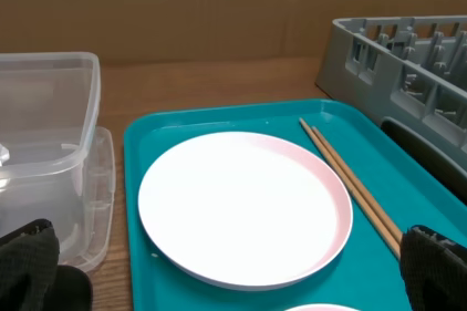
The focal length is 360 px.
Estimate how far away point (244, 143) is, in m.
0.395
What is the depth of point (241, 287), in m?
0.247
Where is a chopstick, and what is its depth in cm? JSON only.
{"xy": [381, 221], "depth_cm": 32.3}
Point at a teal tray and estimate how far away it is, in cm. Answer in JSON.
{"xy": [359, 283], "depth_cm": 27.2}
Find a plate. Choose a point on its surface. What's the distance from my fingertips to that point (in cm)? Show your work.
Where the fingertips would meet: at (227, 240), depth ≈ 9.5 cm
Plate: at (246, 211), depth ≈ 32.3 cm
Forward = object depth - fingertip depth = 32.3 - 9.5 = 22.8 cm
Right of the fingertips ≈ 1.4 cm
Down from the fingertips ≈ 5.5 cm
Straight-line distance = √(forward² + right² + down²) = √(22.8² + 1.4² + 5.5²) = 23.5 cm
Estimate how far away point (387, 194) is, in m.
0.361
